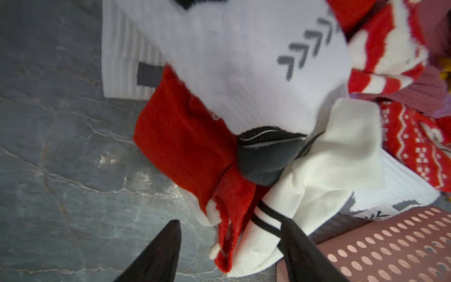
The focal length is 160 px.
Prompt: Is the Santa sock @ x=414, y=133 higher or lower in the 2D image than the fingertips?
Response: higher

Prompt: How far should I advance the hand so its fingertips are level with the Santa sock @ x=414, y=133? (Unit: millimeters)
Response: 70

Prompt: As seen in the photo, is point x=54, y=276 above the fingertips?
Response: no

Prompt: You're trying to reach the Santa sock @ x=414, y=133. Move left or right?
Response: right

